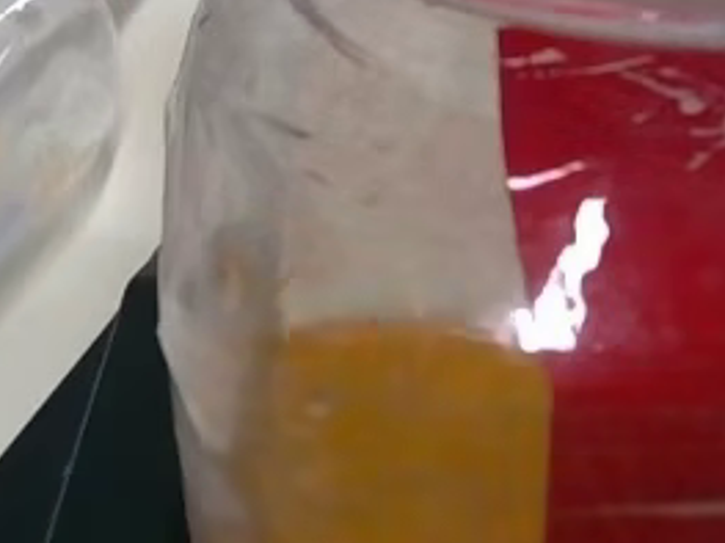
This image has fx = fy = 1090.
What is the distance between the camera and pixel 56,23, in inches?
10.3

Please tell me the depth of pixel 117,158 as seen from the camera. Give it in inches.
11.8

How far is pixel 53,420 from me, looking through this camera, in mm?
71

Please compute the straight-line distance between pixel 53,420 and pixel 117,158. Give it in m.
0.238

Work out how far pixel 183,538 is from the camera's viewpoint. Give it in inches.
2.5

